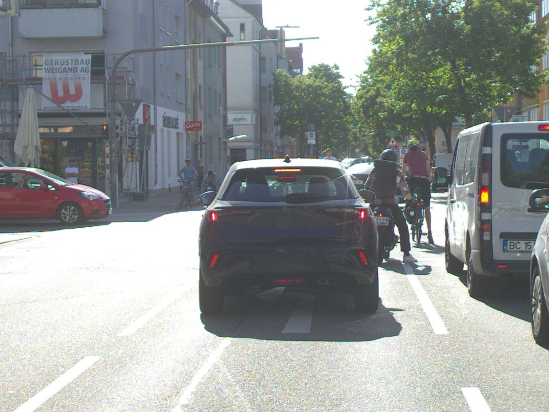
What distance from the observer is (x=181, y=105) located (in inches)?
2592

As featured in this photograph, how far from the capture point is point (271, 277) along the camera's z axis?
45.7 ft

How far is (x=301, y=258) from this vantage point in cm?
1386

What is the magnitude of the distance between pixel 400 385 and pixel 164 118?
5141 cm

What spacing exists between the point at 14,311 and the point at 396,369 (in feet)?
18.9

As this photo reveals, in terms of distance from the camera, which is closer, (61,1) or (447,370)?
(447,370)

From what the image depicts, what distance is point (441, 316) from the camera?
14.1 m

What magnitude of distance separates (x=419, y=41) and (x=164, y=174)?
1281cm

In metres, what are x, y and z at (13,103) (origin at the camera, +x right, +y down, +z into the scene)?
(-10.14, -3.95, 56.83)

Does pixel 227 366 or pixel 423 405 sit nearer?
pixel 423 405

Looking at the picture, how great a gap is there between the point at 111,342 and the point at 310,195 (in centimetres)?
258

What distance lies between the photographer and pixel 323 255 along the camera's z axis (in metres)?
13.7

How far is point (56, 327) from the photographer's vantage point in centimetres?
1353

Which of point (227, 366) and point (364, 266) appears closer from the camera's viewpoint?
point (227, 366)

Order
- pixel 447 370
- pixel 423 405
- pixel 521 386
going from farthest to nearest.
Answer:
pixel 447 370, pixel 521 386, pixel 423 405

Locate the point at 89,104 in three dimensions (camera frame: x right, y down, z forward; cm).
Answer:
(-688, -375, 5426)

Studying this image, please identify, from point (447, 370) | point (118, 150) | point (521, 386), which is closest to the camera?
point (521, 386)

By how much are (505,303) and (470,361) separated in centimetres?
450

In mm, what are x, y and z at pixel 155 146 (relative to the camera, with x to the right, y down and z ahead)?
(-4896, -2438, 59881)

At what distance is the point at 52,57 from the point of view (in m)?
60.6

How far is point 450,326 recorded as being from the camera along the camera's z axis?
1327cm

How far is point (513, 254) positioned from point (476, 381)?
18.0 ft

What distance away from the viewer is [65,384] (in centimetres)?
1009
